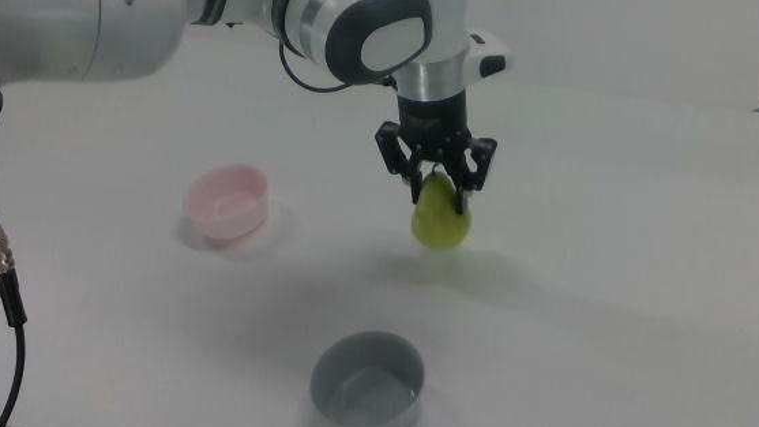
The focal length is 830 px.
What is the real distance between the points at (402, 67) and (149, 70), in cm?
28.4
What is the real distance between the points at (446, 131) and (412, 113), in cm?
4.2
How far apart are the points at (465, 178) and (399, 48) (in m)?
0.24
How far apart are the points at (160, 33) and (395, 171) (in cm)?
41.9
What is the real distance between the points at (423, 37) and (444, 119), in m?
0.13
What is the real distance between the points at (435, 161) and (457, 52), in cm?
15.9
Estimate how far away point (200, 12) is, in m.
0.76
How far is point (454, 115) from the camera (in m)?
0.88
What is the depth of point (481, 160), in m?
0.91
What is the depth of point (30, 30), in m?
0.56
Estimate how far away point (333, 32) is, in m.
0.73
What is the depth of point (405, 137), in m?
0.93
